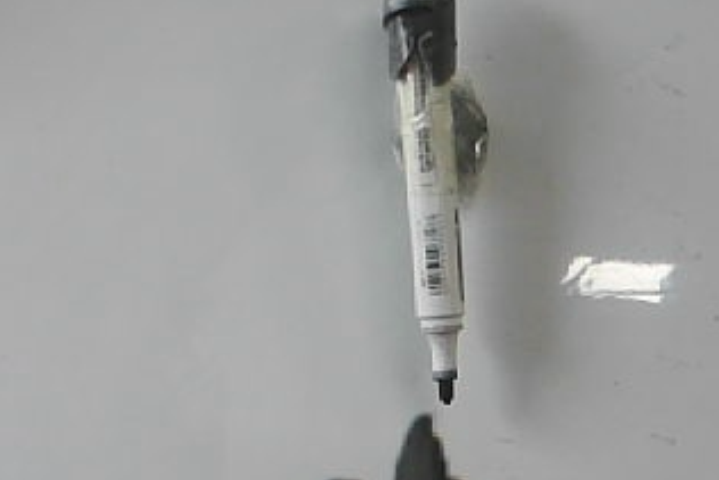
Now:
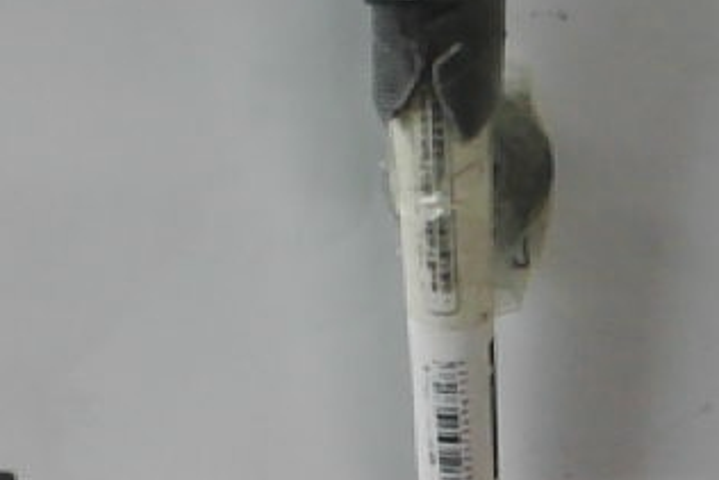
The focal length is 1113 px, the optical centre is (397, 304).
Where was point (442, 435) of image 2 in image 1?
[429, 264]
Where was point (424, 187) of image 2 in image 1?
[415, 112]
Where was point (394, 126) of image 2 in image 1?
[398, 84]
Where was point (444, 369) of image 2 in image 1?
[429, 220]
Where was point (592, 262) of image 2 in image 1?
[514, 194]
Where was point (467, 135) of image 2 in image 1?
[438, 83]
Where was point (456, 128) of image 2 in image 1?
[431, 77]
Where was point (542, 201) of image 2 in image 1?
[482, 144]
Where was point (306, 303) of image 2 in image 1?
[343, 228]
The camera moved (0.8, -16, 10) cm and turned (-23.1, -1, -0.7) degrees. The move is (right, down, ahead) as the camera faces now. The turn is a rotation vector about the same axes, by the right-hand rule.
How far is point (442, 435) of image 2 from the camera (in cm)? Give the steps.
Same point in image 1: (429, 264)
Lens distortion: small
With the camera's turn undone = (429, 264) rotated by (23.1, 1, 0.7) degrees = (457, -218)
Shift in y = -218 - 435 = -653 px
Pixels from centre = -218 - 304 = -522 px
Depth = (focal length * move down - pixels from centre * move ahead) / shift = (1113 * (-16) - (-522) * 10) / (-653) = (-17808 - (-5220)) / (-653) = -12588 / (-653) = 19.3 cm
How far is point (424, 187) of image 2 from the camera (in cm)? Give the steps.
Same point in image 1: (415, 112)
Lens distortion: small
With the camera's turn undone = (415, 112) rotated by (23.1, 1, 0.7) degrees = (445, -416)
Shift in y = -416 - 187 = -603 px
Pixels from centre = -416 - 304 = -720 px
Depth = (focal length * move down - pixels from centre * move ahead) / shift = (1113 * (-16) - (-720) * 10) / (-603) = (-17808 - (-7200)) / (-603) = -10608 / (-603) = 17.6 cm
